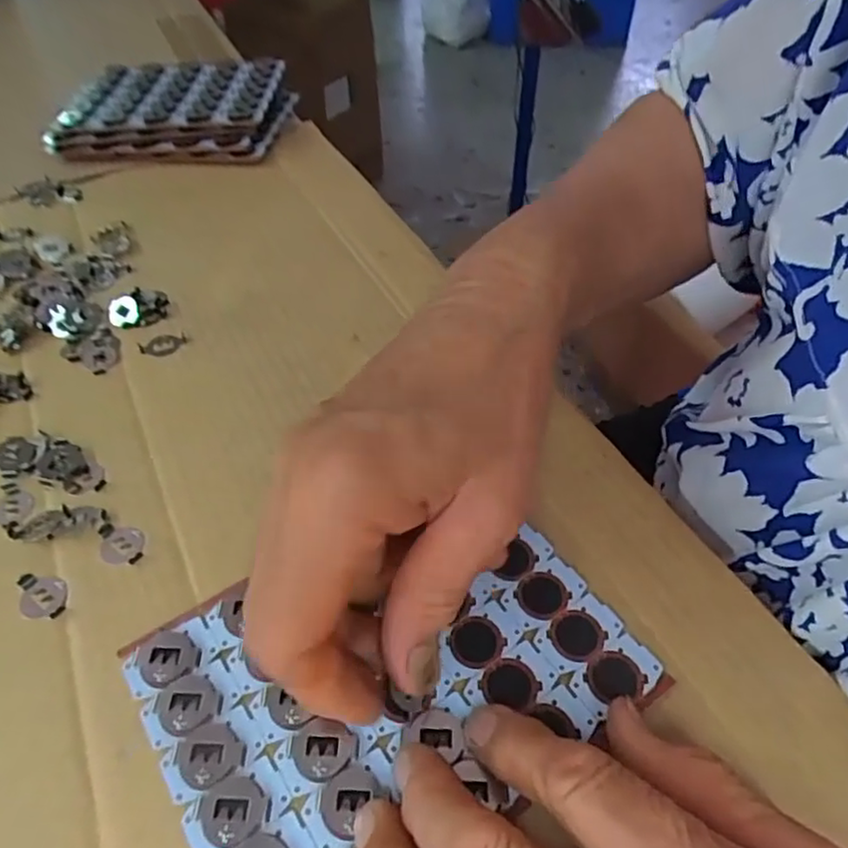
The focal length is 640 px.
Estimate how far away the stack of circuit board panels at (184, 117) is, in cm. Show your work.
Edges: (59, 111), (294, 109)
True size ≈ 17.2 cm
Apparent size = √((294 - 59)² + (111 - 109)²) = 235 px
Distance from the camera = focal length × true size / apparent size = 640 × 17.2 / 235 = 46.8 cm
